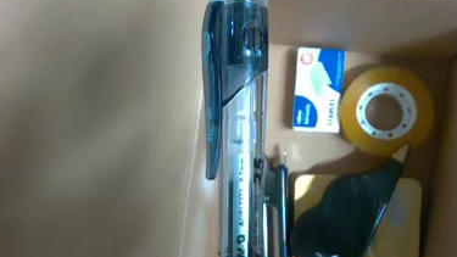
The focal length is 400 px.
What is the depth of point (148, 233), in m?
0.20
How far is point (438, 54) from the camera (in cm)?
23.3
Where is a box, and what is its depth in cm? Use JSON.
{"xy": [319, 62], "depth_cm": 25.3}
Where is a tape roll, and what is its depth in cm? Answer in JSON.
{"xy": [389, 82], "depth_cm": 24.6}
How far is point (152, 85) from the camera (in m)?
0.19
